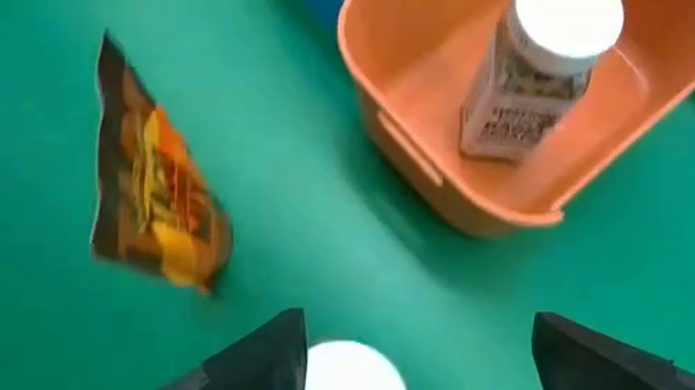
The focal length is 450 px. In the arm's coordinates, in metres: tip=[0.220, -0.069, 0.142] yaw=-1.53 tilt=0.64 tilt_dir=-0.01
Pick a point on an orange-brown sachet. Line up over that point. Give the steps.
Orange-brown sachet: pixel (162, 234)
Going straight down, the gripper lands at: (394, 357)
Offset right in the picture ≈ -0.098 m
Offset up in the picture ≈ 0.044 m
Picture right, in the arm's axes = (cos(yaw), sin(yaw)) = (cos(-1.53), sin(-1.53)) = (0.041, -0.999)
Picture up, in the arm's axes = (-sin(yaw), cos(yaw)) = (0.999, 0.041)
Move = offset right × picture right + offset up × picture up = -0.098 × (0.041, -0.999) + 0.044 × (0.999, 0.041) = (0.040, 0.100) m
Goal = tip + move = (0.220, -0.069) + (0.040, 0.100) = (0.260, 0.031) m
Length of the move = √(0.040² + 0.100²) = 0.108 m
Lined up to begin with (within 0.02 m)? 0.108 ≥ 0.02, so no
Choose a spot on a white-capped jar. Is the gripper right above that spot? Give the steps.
White-capped jar: pixel (557, 35)
Going straight down, the gripper lands at: (394, 357)
Offset right in the picture ≈ 0.059 m
Offset up in the picture ≈ 0.118 m
Picture right, in the arm's axes = (cos(yaw), sin(yaw)) = (cos(-1.53), sin(-1.53)) = (0.041, -0.999)
Picture up, in the arm's axes = (-sin(yaw), cos(yaw)) = (0.999, 0.041)
Move = offset right × picture right + offset up × picture up = 0.059 × (0.041, -0.999) + 0.118 × (0.999, 0.041) = (0.120, -0.054) m
Goal = tip + move = (0.220, -0.069) + (0.120, -0.054) = (0.340, -0.123) m
Length of the move = √(0.120² + (-0.054)²) = 0.132 m
Lined up (within 0.02 m)? 0.132 ≥ 0.02, so no
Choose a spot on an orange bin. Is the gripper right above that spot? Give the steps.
Orange bin: pixel (411, 40)
Going straight down, the gripper lands at: (394, 357)
Offset right in the picture ≈ 0.011 m
Offset up in the picture ≈ 0.184 m
Picture right, in the arm's axes = (cos(yaw), sin(yaw)) = (cos(-1.53), sin(-1.53)) = (0.041, -0.999)
Picture up, in the arm's axes = (-sin(yaw), cos(yaw)) = (0.999, 0.041)
Move = offset right × picture right + offset up × picture up = 0.011 × (0.041, -0.999) + 0.184 × (0.999, 0.041) = (0.184, -0.003) m
Goal = tip + move = (0.220, -0.069) + (0.184, -0.003) = (0.404, -0.072) m
Length of the move = √(0.184² + (-0.003)²) = 0.184 m
Lined up (within 0.02 m)? 0.184 ≥ 0.02, so no
